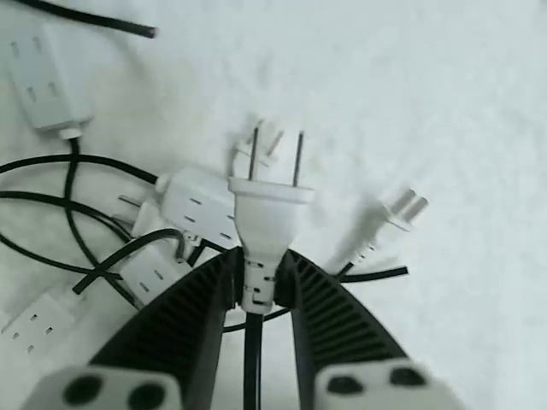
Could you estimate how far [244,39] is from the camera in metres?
0.201

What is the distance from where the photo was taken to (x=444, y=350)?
0.804 feet

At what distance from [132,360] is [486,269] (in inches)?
8.34

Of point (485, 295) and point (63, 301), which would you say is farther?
point (63, 301)

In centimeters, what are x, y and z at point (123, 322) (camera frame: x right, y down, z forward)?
(-9.8, 8.3, 26.4)

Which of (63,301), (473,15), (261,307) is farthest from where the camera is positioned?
(63,301)

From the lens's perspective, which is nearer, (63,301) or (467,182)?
(467,182)

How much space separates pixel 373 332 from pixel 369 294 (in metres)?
0.154

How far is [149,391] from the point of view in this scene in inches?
2.84

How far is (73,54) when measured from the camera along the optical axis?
0.697 ft

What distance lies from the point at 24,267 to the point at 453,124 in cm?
27.9

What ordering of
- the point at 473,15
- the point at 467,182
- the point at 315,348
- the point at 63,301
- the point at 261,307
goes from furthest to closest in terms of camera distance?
the point at 63,301 > the point at 467,182 > the point at 473,15 > the point at 261,307 > the point at 315,348

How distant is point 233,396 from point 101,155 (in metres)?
0.187

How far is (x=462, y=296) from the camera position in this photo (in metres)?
0.233

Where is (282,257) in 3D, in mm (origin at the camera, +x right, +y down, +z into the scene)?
(4, 19, 125)

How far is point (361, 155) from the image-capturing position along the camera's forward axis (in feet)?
0.698

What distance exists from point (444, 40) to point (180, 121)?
14.2 cm

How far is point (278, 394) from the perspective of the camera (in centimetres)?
27.0

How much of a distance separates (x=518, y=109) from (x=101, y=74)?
220 mm

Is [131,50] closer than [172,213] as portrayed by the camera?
Yes

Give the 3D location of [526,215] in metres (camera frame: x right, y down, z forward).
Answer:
(0.142, 0.009, 0.214)

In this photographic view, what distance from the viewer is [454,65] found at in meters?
0.194

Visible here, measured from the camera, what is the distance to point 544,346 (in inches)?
9.34
